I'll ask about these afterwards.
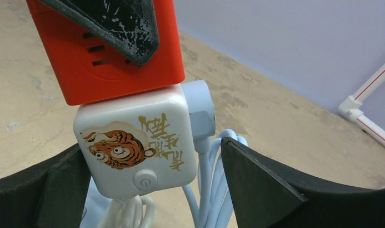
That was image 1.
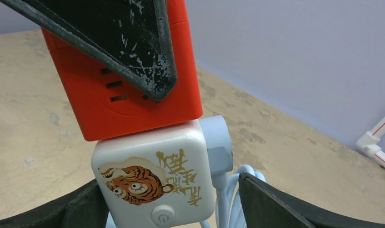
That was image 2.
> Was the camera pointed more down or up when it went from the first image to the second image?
up
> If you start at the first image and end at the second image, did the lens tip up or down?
up
